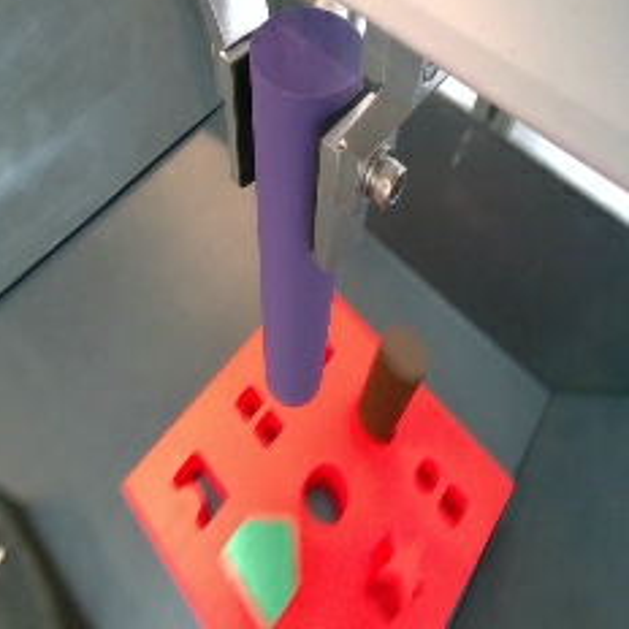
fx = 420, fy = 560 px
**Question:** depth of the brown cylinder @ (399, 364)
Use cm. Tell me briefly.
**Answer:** 28.2 cm.

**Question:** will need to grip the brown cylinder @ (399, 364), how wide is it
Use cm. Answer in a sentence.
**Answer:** It's about 3.4 cm across.

